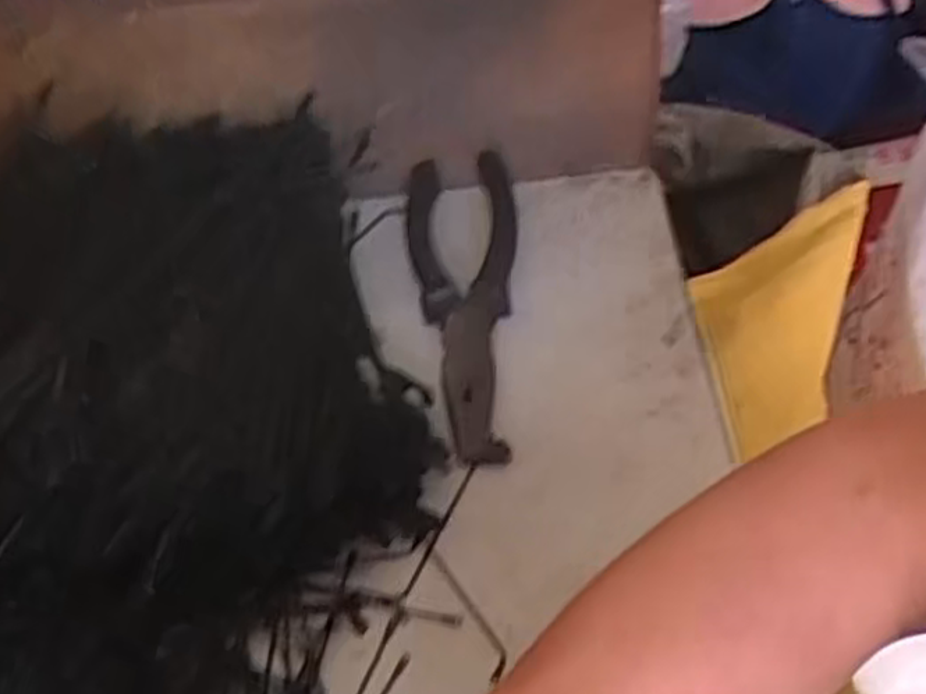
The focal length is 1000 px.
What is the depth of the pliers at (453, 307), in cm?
45.0
